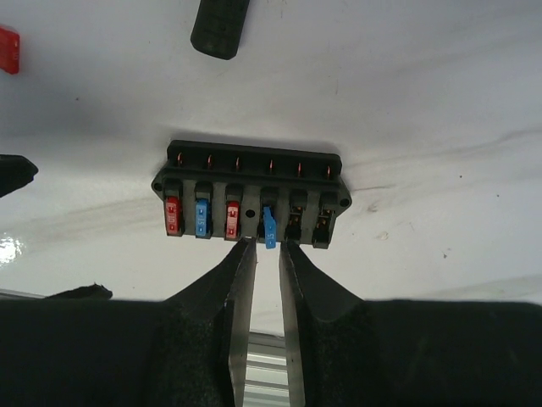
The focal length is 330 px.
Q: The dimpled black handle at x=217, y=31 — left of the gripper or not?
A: yes
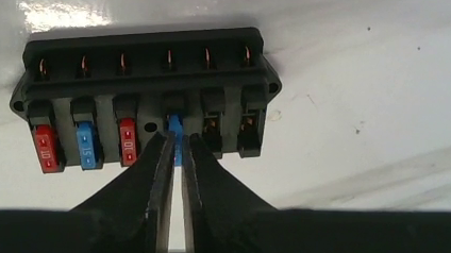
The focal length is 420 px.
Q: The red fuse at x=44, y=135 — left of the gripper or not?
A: yes
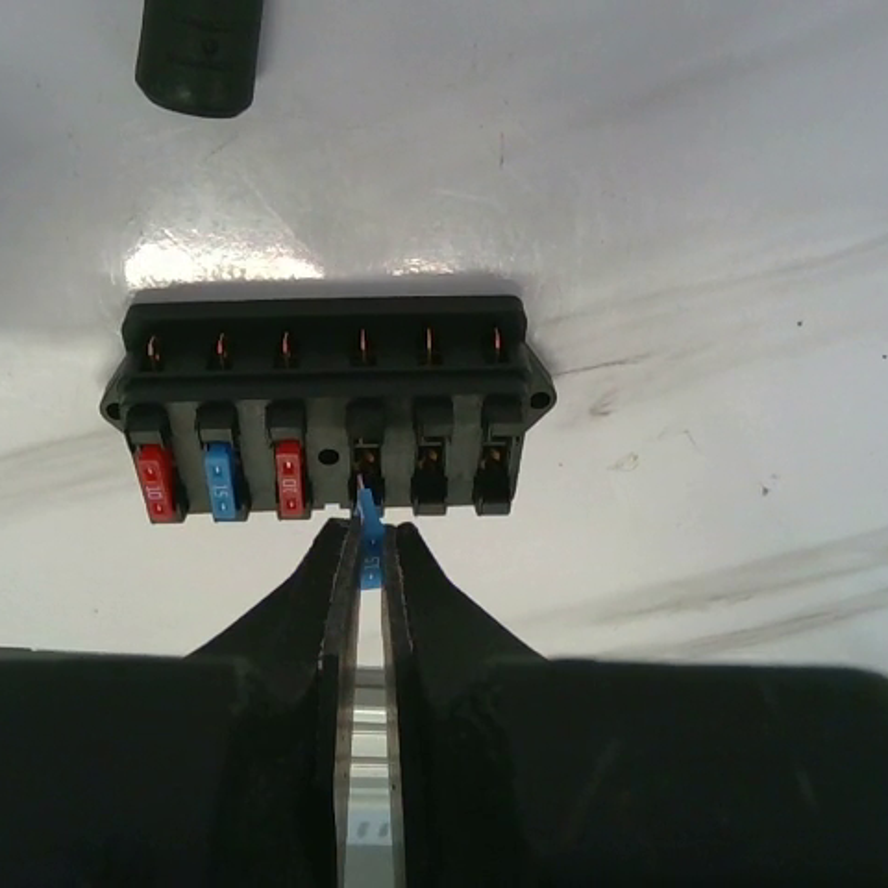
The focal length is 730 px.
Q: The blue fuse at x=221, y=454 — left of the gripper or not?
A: yes
